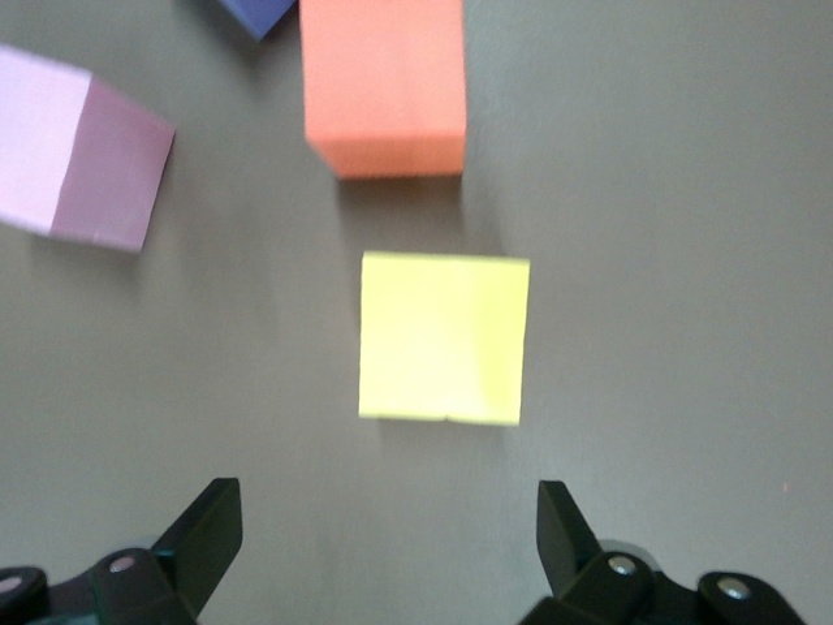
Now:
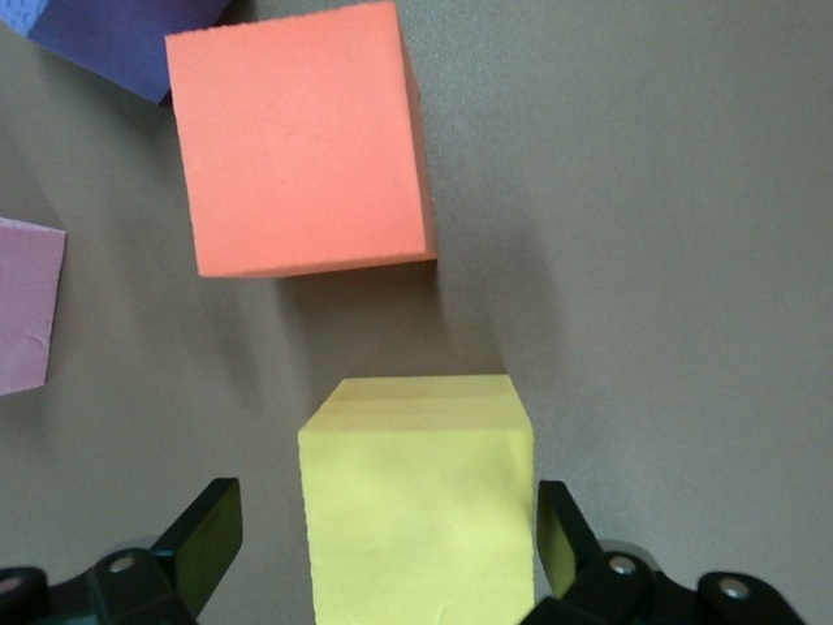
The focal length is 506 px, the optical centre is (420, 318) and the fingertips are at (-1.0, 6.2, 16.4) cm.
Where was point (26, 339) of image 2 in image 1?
[139, 204]
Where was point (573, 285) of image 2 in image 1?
[563, 202]
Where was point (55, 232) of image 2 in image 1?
[167, 125]
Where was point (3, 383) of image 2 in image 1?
[121, 232]
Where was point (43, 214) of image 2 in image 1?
[159, 114]
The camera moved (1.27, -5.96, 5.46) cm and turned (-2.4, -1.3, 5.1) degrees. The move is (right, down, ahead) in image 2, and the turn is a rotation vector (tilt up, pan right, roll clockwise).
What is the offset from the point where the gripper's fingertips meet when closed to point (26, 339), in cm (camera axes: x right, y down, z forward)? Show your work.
Same point in image 1: (139, 204)
Lens distortion: small
Corrected for the turn = (139, 204) rotated by (2.4, 1.3, -5.1) degrees = (141, 208)
Parallax in y = 208 - 339 = -131 px
Pixels from centre = 208 - 318 = -110 px
Depth = (focal length × move down - pixels from centre × move ahead) / parallax = (506 × (-5.96) - (-110) × 5.46) / (-131) = (-3015.76 - (-600.6)) / (-131) = -2415.16 / (-131) = 18.4 cm
Right of the camera ≈ -14.5 cm
Down from the camera ≈ 0.8 cm
Offset = (right, down, depth) - fingertips = (-14.5, 0.8, 18.4) - (-1.0, 6.2, 16.4) = (-13.5, -5.4, 2.0) cm
Would closing now pinch that exact spot? no
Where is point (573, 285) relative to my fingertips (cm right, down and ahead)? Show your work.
Same point in image 1: (563, 202)
Lens distortion: small
Corrected for the turn = (563, 202) rotated by (2.4, 1.3, -5.1) degrees = (565, 166)
Parallax in y = 166 - 285 = -119 px
Pixels from centre = 166 - 318 = -152 px
Depth = (focal length × move down - pixels from centre × move ahead) / parallax = (506 × (-5.96) - (-152) × 5.46) / (-119) = (-3015.76 - (-829.92)) / (-119) = -2185.84 / (-119) = 18.4 cm
Right of the camera = (x - centre x) × depth / focal length = (573 - 420) × 18.4 / 506 = 5.6 cm
Down from the camera = (y - centre y) × depth / focal length = (285 - 318) × 18.4 / 506 = -1.2 cm
Offset = (right, down, depth) - fingertips = (5.6, -1.2, 18.4) - (-1.0, 6.2, 16.4) = (6.6, -7.4, 2.0) cm
Would closing now pinch that exact spot? no
